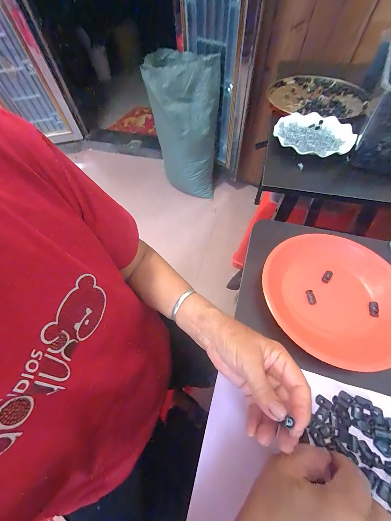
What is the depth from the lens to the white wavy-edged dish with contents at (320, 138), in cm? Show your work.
Opposite edges: (273, 128), (356, 139)
True size parallel to the image plane: about 20.7 cm
Apparent size = sqrt((356 - 273)^2 + (139 - 128)^2) = 84 px
Focal length: about 200 px
Distance = focal length * true size / apparent size = 200 * 20.7 / 84 = 49.3 cm
